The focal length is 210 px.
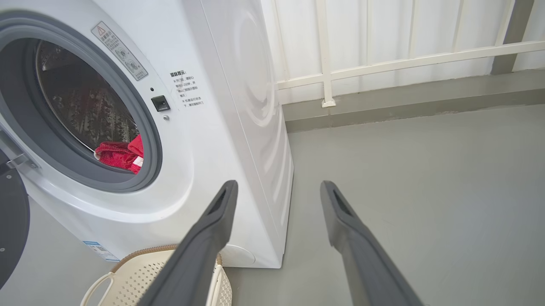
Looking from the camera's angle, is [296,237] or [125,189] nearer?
[125,189]

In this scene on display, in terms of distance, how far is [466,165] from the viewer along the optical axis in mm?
643

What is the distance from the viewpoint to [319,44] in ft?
3.256

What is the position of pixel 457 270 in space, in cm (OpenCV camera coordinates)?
(39.0, 25.0, 42.2)

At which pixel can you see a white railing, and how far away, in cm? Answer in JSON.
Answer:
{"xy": [382, 64], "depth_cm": 100.2}

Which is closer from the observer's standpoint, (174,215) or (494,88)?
(174,215)

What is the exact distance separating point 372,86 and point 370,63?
13.7 centimetres

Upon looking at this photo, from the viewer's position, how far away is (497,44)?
82.8 centimetres

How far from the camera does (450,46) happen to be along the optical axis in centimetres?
91.9

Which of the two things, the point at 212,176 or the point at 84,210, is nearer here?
the point at 212,176

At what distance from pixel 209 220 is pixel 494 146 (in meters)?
0.963

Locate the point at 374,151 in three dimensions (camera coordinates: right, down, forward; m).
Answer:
(0.404, -0.003, 0.824)

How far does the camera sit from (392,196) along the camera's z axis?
2.049ft

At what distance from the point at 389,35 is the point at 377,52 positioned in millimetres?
83

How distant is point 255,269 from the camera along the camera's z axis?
53.9 cm

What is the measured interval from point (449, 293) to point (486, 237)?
0.177 metres

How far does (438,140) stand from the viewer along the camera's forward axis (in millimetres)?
771

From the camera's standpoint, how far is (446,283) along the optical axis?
1.343 feet
